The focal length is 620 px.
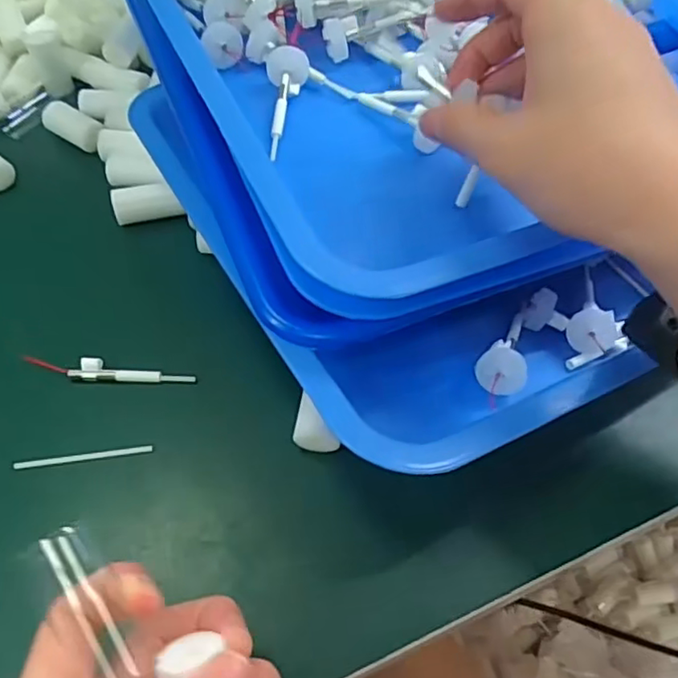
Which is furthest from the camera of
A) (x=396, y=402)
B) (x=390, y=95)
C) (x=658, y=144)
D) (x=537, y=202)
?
(x=390, y=95)

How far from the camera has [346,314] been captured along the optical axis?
247 mm

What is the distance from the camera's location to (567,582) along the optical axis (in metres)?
0.605

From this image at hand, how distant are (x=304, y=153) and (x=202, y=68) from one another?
5.8 centimetres

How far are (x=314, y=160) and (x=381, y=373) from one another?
0.104 m

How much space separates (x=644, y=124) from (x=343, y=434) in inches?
5.54

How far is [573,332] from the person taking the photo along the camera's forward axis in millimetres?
288

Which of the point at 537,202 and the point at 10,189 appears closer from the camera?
the point at 537,202

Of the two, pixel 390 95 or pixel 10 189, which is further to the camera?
pixel 10 189

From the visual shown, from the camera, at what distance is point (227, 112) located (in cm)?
26.2

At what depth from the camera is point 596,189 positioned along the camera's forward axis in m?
0.194

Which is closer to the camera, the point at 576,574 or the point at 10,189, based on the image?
the point at 10,189

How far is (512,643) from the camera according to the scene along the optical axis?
59.3 cm

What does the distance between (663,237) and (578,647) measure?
0.499 metres

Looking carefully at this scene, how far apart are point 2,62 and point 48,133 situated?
0.080 m

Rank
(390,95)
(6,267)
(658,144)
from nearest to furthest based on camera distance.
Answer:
(658,144) < (390,95) < (6,267)

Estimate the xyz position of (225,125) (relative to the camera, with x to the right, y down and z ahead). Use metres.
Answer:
(-0.047, -0.089, 0.258)

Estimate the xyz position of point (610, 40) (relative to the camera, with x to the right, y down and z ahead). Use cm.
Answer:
(8.5, -9.4, 19.4)

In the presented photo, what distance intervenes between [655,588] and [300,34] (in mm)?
575

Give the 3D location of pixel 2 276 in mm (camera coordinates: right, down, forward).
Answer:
(-188, -35, 345)

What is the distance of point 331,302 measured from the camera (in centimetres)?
24.6

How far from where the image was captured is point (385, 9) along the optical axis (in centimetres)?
32.6

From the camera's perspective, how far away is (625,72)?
0.193 meters
